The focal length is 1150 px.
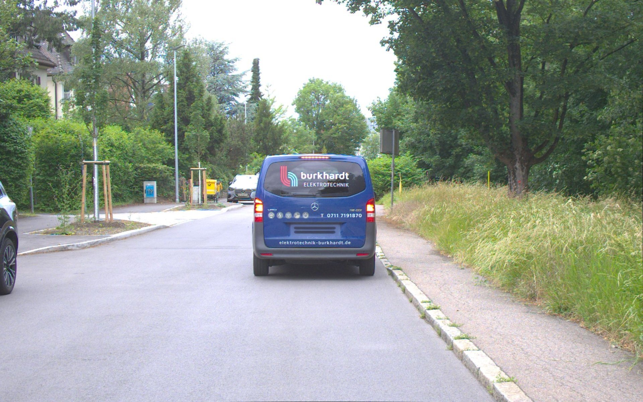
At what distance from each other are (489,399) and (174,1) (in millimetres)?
63631

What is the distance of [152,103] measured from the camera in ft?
222

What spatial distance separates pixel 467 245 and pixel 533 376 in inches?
445

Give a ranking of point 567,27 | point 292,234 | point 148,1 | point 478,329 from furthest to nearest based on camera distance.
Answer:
point 148,1, point 567,27, point 292,234, point 478,329

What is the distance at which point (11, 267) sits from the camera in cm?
1465

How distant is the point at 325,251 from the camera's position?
16.3 metres

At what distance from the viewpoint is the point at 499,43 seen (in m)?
36.8

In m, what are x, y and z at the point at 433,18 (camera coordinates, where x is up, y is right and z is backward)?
(6.00, 3.87, -38.92)

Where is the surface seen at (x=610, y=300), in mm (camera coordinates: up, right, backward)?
(-973, 2734, -10796)

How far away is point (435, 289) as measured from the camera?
14.7m

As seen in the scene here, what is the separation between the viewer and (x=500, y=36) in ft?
120

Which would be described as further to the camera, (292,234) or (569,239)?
(292,234)

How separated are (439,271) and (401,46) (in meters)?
26.1

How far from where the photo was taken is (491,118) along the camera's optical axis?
123 ft

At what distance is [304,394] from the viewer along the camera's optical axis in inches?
315

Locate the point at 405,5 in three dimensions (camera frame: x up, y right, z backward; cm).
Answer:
(704, 318, -4253)

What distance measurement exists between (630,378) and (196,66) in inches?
2252

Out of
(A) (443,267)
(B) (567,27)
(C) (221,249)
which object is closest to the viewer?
(A) (443,267)

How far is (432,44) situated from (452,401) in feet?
101

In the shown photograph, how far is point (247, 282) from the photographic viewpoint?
16575 mm

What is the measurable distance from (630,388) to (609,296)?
2901 millimetres

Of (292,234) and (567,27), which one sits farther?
(567,27)

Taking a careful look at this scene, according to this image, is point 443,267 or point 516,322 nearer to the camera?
point 516,322
